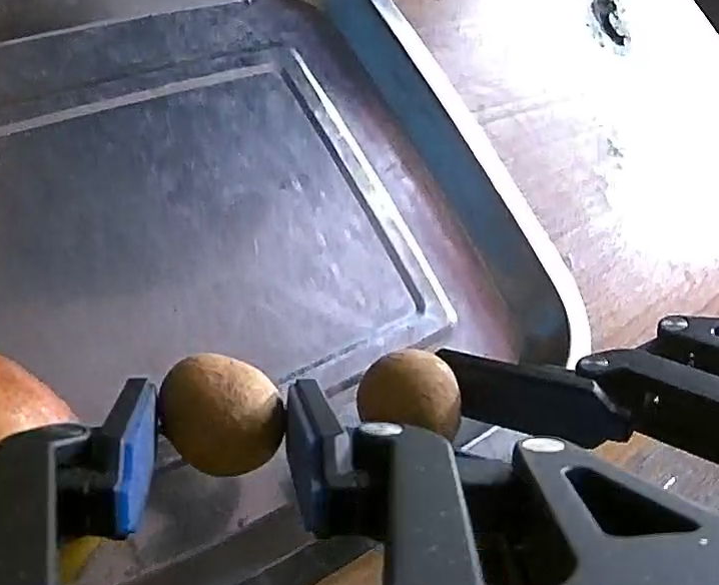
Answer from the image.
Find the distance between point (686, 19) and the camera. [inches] approximately 16.3 inches
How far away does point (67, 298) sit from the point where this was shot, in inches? approximately 7.5 inches
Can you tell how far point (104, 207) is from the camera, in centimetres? approximately 20.5 centimetres
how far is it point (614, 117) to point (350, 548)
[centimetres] approximately 23.9 centimetres
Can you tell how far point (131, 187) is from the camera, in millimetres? approximately 211 millimetres
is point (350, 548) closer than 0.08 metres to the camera nope
